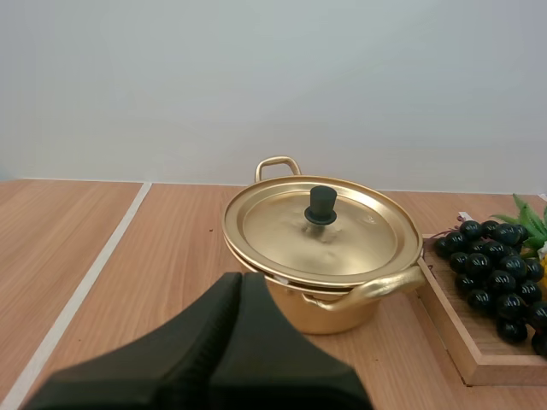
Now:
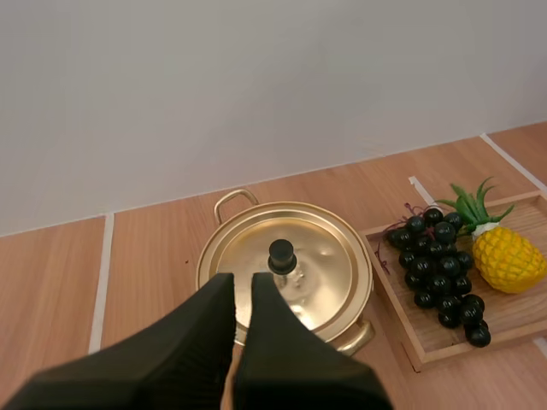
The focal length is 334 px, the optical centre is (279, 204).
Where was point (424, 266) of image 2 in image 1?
[481, 262]
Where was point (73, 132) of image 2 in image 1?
[146, 84]
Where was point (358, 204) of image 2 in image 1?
hidden
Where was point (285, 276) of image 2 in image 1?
[321, 226]
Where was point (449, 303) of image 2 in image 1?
[514, 302]
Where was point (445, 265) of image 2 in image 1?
[509, 264]
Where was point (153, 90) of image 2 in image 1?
[229, 60]
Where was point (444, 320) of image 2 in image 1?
[504, 330]
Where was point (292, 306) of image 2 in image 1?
[325, 251]
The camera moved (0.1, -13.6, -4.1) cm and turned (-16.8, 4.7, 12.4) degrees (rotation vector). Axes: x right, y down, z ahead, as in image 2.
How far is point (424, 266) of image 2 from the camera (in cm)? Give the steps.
In image 1: (481, 262)
Lens distortion: small
Without the rotation = (481, 262) rotated by (16.8, -4.7, -12.4) degrees = (444, 123)
Parallax in y = 123 - 266 = -143 px
Pixels from centre = 123 - 204 = -81 px
Depth = (focal length × move down - pixels from centre × move ahead) / parallax = (334 × (-13.6) - (-81) × (-4.1)) / (-143) = (-4542.4 - 332.1) / (-143) = -4874.5 / (-143) = 34.1 cm
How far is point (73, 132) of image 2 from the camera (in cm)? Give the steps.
In image 1: (146, 84)
Lens distortion: small
Without the rotation = (146, 84) rotated by (16.8, -4.7, -12.4) degrees = (49, -7)
Parallax in y = -7 - 132 = -139 px
Pixels from centre = -7 - 204 = -211 px
Depth = (focal length × move down - pixels from centre × move ahead) / parallax = (334 × (-13.6) - (-211) × (-4.1)) / (-139) = (-4542.4 - 865.1) / (-139) = -5407.5 / (-139) = 38.9 cm
